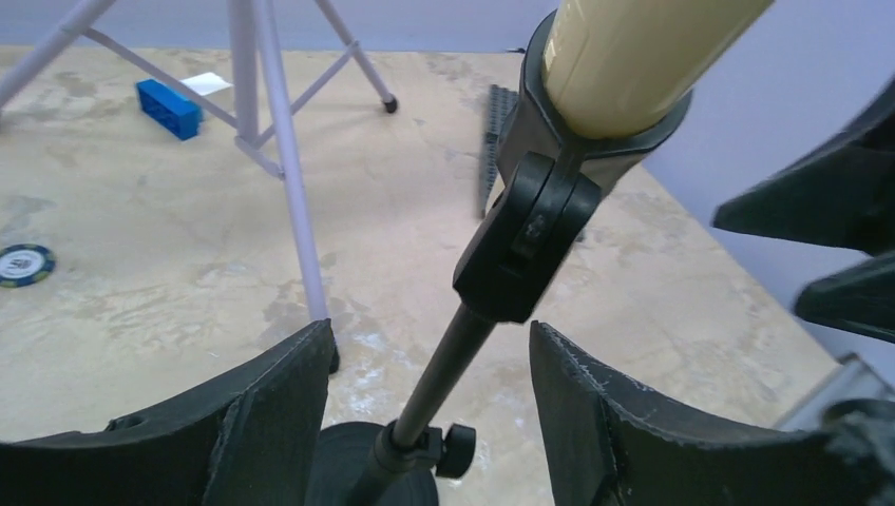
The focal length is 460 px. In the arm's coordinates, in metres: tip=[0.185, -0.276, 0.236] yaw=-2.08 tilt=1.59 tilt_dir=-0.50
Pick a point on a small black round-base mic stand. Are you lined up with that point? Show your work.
Small black round-base mic stand: at (377, 461)
Going straight down, the gripper lands at: (387, 420)
Gap right in the image ≈ 0.000 m
Gap up in the image ≈ -0.010 m
Image right, in the arm's axes = (cos(yaw), sin(yaw)) = (cos(-2.08), sin(-2.08)) = (-0.487, -0.873)
Image up, in the arm's axes = (-sin(yaw), cos(yaw)) = (0.873, -0.487)
Move = gap right × image right + gap up × image up = 0.000 × (-0.487, -0.873) + (-0.010) × (0.873, -0.487) = (-0.009, 0.005) m
Target = tip + move = (0.185, -0.276) + (-0.009, 0.005) = (0.176, -0.271) m
Length of the move = √((-0.009)² + 0.005²) = 0.010 m
Lined up (within 0.02 m)? 0.010 < 0.02, so yes
